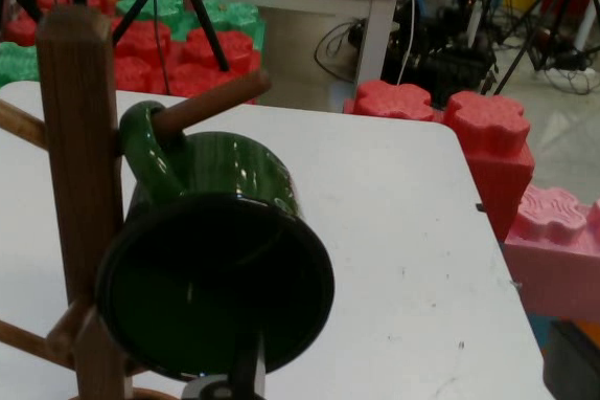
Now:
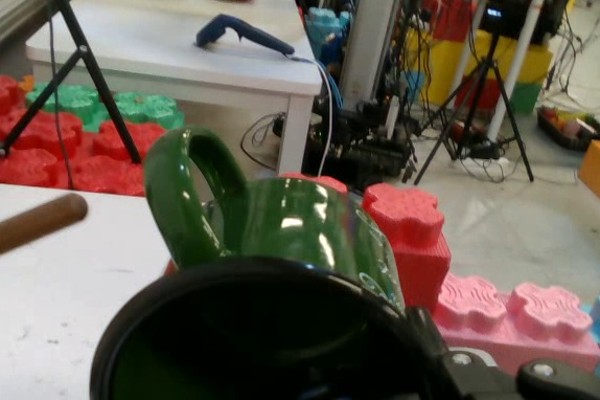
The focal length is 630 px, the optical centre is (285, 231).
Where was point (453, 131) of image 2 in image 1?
[537, 39]
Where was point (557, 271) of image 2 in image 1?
out of view
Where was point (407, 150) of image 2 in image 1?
[488, 59]
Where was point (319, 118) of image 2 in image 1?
[397, 26]
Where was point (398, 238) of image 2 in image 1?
[481, 146]
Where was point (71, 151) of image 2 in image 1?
[162, 59]
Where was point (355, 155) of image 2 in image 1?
[434, 65]
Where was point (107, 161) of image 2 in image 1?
[197, 69]
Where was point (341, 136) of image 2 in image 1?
[419, 45]
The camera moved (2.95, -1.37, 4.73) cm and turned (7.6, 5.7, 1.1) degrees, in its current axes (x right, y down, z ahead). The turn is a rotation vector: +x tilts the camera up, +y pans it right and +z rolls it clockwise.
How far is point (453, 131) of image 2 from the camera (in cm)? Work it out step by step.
Match in image 1: (537, 39)
Lens distortion: small
Without the rotation = (537, 39) rotated by (-7.6, -5.7, -1.1) degrees = (458, 128)
Disparity in x = 458 − 453 = 5 px, too small to triangulate
Depth by eye ≈ 270.7 cm
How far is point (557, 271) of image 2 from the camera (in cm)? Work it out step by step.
Match in image 1: out of view, so can't triangulate
Depth by eye ≈ 198.5 cm
